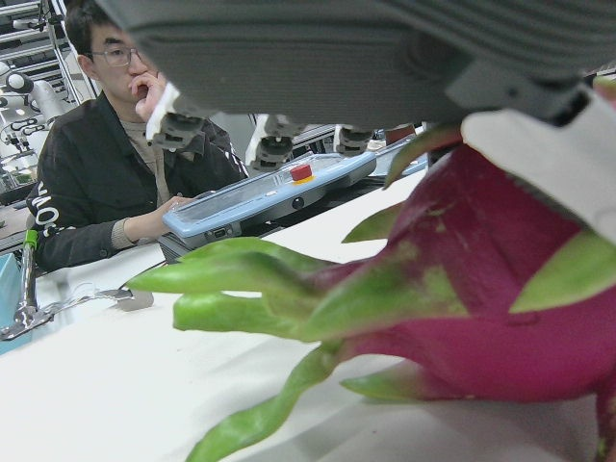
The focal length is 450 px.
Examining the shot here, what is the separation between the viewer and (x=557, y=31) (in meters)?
0.067

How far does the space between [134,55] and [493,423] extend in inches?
41.92

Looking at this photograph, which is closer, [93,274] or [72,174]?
[93,274]

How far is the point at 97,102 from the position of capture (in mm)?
1076

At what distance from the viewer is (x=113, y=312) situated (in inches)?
15.52

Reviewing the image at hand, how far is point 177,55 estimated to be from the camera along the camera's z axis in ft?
0.274

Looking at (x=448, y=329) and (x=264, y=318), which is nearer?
(x=448, y=329)

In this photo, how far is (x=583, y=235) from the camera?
0.089 m

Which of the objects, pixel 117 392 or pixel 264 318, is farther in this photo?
pixel 117 392

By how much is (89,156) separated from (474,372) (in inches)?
42.94

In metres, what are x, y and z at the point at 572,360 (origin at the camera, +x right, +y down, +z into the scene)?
(0.068, 0.034, 0.115)

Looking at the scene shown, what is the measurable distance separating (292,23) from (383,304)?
65 millimetres

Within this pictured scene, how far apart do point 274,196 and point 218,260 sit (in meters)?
0.445

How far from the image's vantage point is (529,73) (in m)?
0.072

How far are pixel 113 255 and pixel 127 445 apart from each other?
33.32 inches

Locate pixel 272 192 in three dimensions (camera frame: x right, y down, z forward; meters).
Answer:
(-0.049, -0.049, 0.591)

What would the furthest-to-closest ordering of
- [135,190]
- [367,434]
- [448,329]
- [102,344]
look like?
[135,190] → [102,344] → [367,434] → [448,329]

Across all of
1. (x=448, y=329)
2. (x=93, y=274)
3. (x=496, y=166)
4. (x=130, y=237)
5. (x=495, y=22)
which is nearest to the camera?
(x=495, y=22)

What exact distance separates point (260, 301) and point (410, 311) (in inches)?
2.40

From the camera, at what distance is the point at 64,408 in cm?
26.4

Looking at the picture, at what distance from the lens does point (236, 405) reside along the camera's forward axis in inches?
8.59

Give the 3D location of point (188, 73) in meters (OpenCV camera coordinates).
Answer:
(-0.024, -0.031, 0.088)

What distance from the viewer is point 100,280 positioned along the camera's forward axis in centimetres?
82.6
